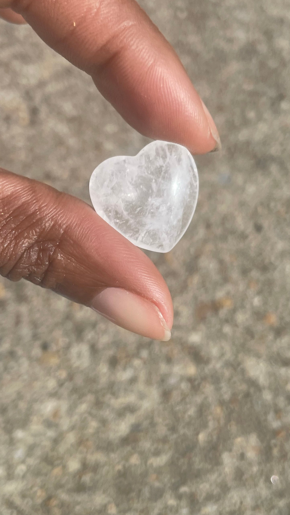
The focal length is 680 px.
The width across the clear quartz heart at pixel (x=148, y=194) works out to 0.019 m.
